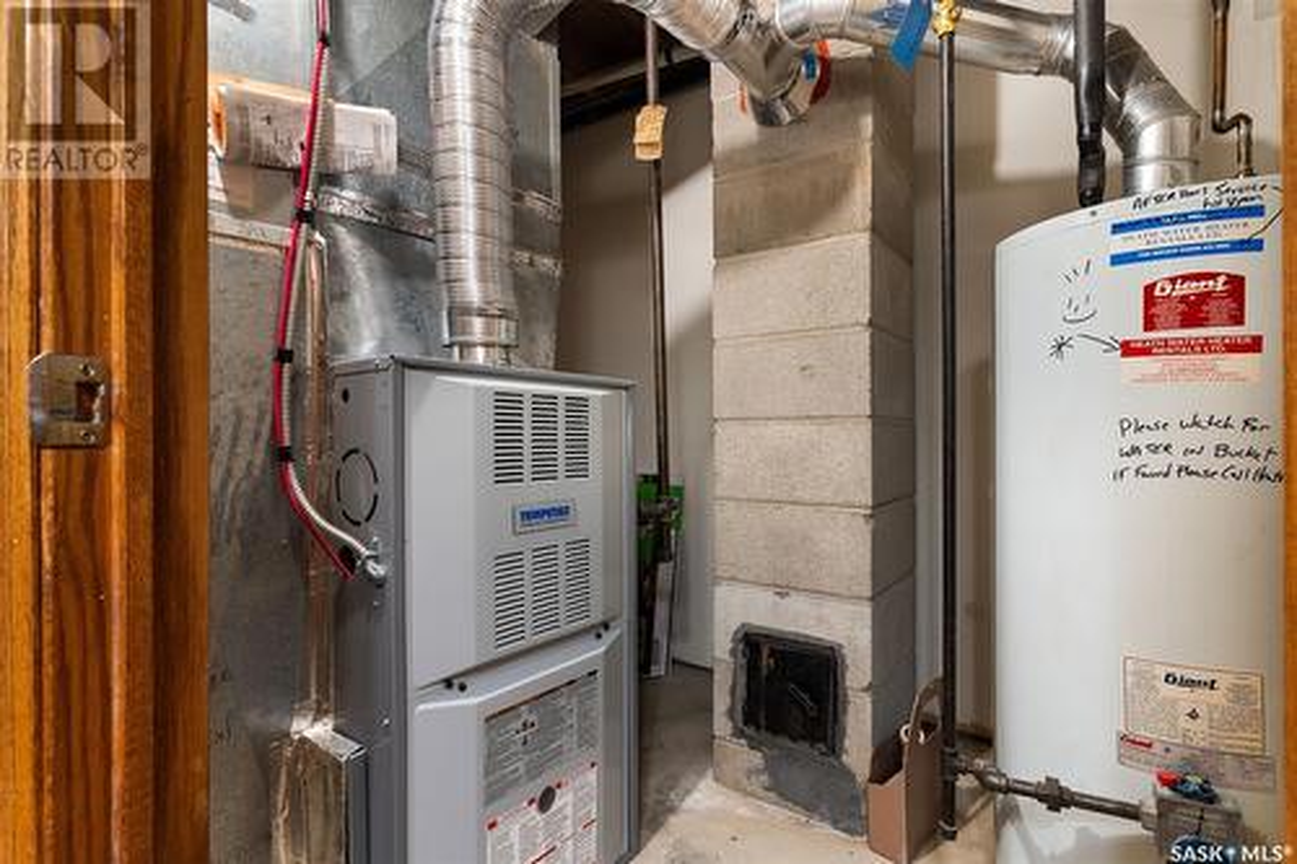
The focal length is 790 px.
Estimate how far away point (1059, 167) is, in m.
1.901
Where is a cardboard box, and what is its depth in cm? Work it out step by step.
Pixel: (909, 782)
Edge pixels: (891, 860), (929, 683)
Size in pixels = sqrt((929 - 891)^2 + (860 - 683)^2) = 181 px
Actual size: about 35.4 cm
Distance = focal length * actual size / size in pixels = 790 * 35.4 / 181 = 154.5 cm
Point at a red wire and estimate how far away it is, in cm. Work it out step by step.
Pixel: (286, 291)
Edge pixels: (317, 1), (338, 572)
Size in pixels = sqrt((338 - 317)^2 + (572 - 1)^2) = 571 px
Actual size: about 95.1 cm
Distance = focal length * actual size / size in pixels = 790 * 95.1 / 571 = 131.6 cm
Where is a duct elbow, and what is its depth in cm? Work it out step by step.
Pixel: (1150, 118)
Edge pixels: (1116, 27), (1173, 185)
Size in pixels = sqrt((1173 - 1116)^2 + (185 - 27)^2) = 168 px
Actual size: about 28.6 cm
Distance = focal length * actual size / size in pixels = 790 * 28.6 / 168 = 134.5 cm
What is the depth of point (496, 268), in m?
1.478
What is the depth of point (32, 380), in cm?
58.6
